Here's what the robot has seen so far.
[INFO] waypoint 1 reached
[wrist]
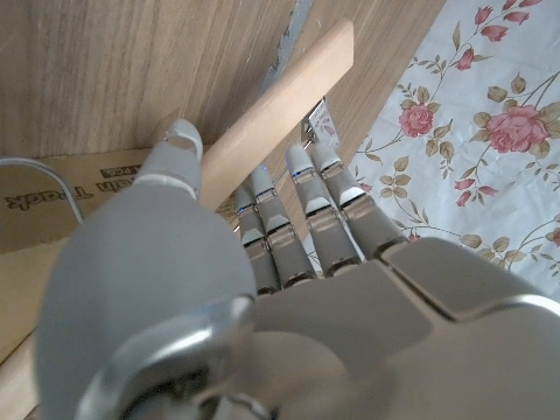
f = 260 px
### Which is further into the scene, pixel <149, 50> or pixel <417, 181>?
pixel <417, 181>

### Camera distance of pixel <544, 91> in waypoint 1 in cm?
about 33.1cm

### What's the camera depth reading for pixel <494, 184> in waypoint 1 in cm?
about 36.2cm

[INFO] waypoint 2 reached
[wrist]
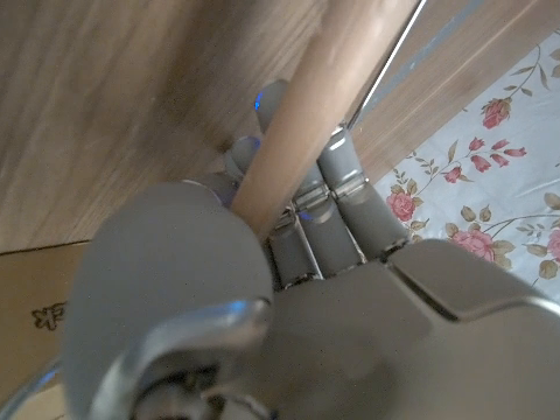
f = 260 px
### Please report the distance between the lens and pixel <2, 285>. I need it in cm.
about 11.8cm

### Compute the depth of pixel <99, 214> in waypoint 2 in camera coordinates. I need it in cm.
about 14.3cm

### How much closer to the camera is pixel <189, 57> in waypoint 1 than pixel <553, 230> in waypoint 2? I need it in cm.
18.7cm

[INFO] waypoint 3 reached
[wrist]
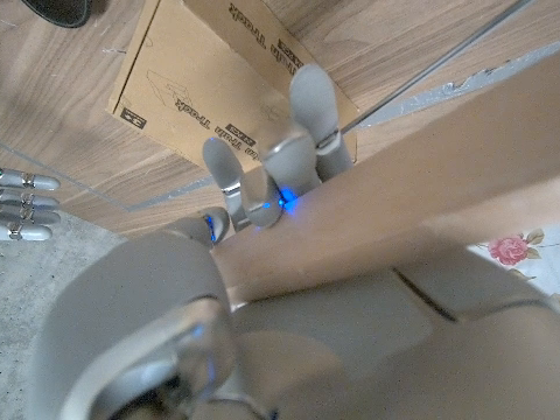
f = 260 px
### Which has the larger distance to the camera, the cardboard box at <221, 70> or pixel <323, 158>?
the cardboard box at <221, 70>

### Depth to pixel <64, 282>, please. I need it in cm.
about 66.6cm

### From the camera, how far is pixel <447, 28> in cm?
about 21.5cm

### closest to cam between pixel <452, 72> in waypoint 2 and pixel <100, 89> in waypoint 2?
pixel <100, 89> in waypoint 2

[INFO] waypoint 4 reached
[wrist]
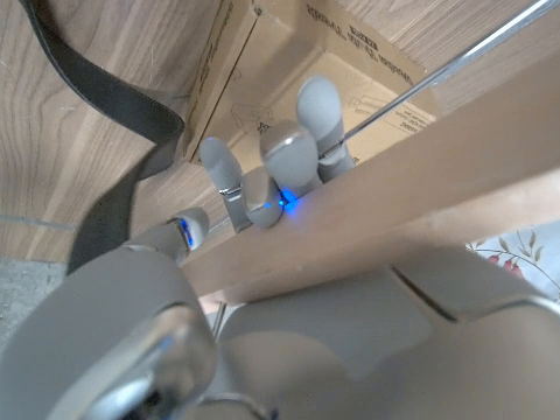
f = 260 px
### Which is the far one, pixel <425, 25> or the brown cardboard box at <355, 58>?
pixel <425, 25>

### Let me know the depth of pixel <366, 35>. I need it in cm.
about 21.6cm

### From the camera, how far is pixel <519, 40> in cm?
about 26.1cm

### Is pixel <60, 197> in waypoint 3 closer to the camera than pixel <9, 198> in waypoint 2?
no

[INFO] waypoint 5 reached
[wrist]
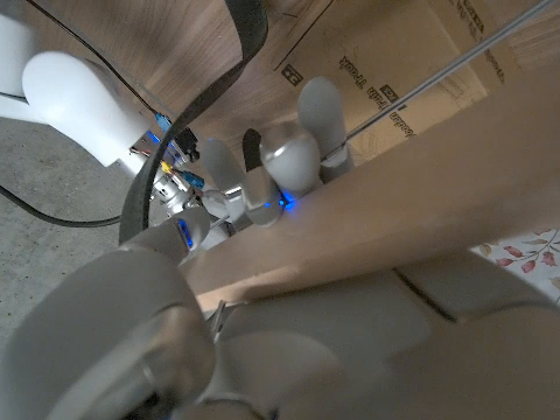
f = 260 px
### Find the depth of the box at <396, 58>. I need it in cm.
about 22.4cm

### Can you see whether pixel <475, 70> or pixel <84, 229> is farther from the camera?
pixel <84, 229>

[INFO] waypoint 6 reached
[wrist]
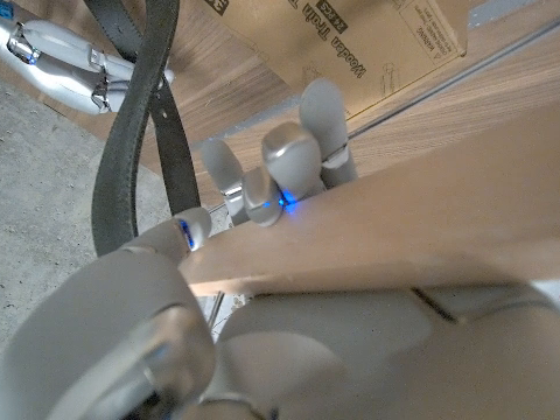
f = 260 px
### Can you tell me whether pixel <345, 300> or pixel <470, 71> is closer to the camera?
pixel <345, 300>

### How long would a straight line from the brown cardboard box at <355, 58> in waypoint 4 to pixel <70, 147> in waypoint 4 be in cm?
about 32.2cm

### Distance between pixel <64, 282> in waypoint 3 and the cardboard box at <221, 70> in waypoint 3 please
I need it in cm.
about 75.9cm

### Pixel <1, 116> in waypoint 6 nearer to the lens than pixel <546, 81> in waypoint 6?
no

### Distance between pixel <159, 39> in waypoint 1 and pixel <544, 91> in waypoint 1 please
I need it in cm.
about 43.4cm

